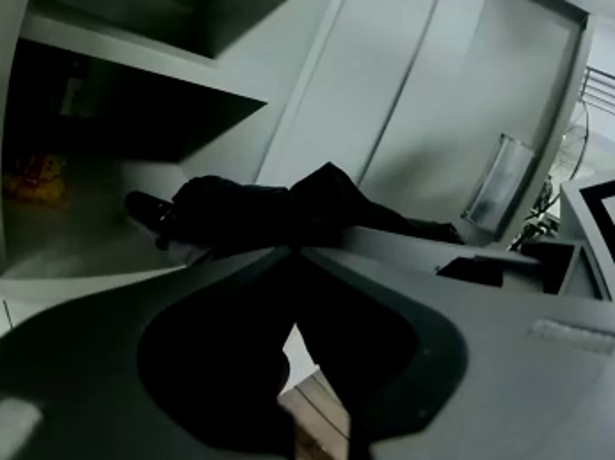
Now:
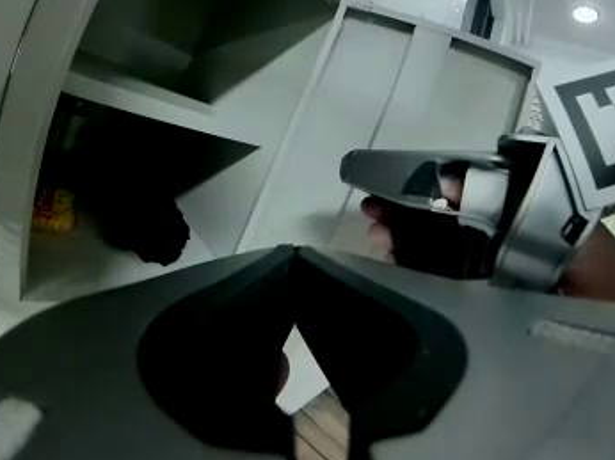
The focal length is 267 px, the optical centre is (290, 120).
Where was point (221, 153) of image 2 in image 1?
[225, 111]
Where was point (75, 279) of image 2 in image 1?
[61, 252]
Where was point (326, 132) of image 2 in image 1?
[343, 81]
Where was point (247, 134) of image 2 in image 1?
[254, 88]
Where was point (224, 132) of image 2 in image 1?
[228, 86]
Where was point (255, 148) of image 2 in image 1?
[262, 104]
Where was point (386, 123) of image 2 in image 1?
[417, 71]
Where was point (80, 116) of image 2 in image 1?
[78, 78]
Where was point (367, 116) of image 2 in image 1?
[393, 62]
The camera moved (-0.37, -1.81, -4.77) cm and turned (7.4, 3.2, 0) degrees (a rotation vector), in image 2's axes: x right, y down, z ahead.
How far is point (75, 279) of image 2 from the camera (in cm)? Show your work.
Match in image 1: (61, 252)
Lens distortion: too large to triangulate
Depth by eye ≈ 20.9 cm
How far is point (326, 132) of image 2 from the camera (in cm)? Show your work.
Match in image 1: (343, 81)
Lens distortion: small
Without the rotation = (343, 81) rotated by (-7.4, -3.2, 0) degrees = (327, 116)
Parallax in y = 116 - 132 = -16 px
Pixels from centre = 116 - 120 = -4 px
Depth = (focal length * move down - pixels from centre * move ahead) / parallax = (267 * (-1.81) - (-4) * (-4.77)) / (-16) = (-483.27 - 19.08) / (-16) = -502.35 / (-16) = 31.4 cm
